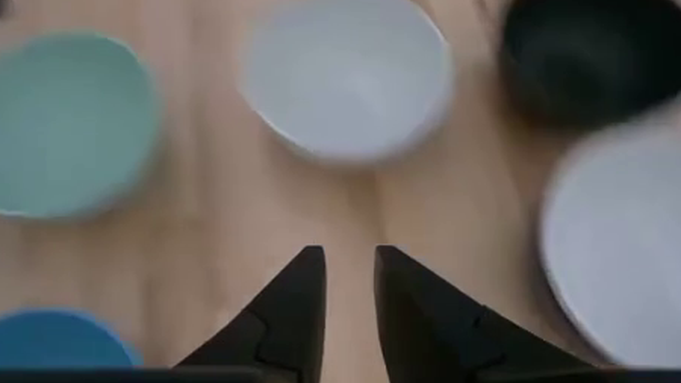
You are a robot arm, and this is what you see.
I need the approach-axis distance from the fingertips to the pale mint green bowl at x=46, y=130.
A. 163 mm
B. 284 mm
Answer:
B.
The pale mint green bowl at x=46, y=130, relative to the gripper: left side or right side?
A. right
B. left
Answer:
B.
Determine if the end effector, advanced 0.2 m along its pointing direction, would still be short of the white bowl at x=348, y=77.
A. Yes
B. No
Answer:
A.
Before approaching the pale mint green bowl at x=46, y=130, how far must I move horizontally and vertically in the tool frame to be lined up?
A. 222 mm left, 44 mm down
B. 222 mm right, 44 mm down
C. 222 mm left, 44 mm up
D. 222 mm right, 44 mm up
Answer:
A.
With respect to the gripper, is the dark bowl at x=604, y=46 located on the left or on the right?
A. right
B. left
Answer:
A.
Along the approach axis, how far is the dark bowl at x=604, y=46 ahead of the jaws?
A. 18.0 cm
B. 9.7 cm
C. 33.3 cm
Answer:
C.
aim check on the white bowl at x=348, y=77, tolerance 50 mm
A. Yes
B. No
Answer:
A.
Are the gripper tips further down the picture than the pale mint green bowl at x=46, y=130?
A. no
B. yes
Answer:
B.
